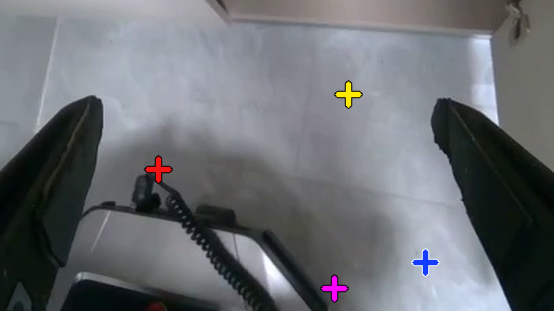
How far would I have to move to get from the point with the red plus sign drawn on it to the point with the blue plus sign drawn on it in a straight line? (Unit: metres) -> 0.481
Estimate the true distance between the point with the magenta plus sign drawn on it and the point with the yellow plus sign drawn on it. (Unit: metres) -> 0.319
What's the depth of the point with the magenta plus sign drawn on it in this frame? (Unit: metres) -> 0.744
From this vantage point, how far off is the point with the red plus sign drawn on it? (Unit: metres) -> 0.822
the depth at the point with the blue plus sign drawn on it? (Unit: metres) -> 0.719
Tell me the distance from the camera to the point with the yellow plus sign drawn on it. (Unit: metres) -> 0.752
